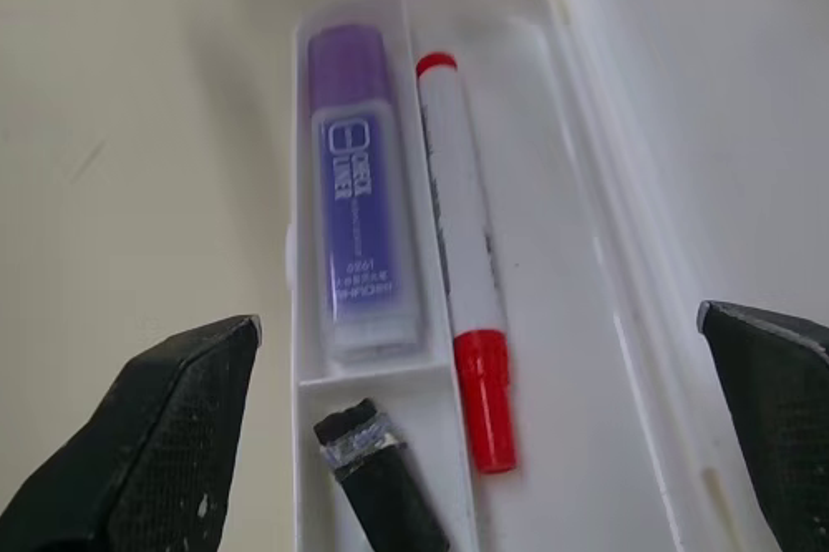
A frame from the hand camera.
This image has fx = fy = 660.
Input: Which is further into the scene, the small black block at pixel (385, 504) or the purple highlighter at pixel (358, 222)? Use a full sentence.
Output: Of the small black block at pixel (385, 504) and the purple highlighter at pixel (358, 222), the one with the larger depth is the purple highlighter.
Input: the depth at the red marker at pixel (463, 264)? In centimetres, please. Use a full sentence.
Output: The camera is separated from the red marker at pixel (463, 264) by 18.4 cm.
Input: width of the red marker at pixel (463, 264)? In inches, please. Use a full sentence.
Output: From the image, the width of the red marker at pixel (463, 264) is estimated at 0.5 in.
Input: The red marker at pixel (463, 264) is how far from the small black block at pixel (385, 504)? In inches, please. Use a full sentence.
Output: The straight-line distance between the small black block at pixel (385, 504) and the red marker at pixel (463, 264) is 2.7 in.
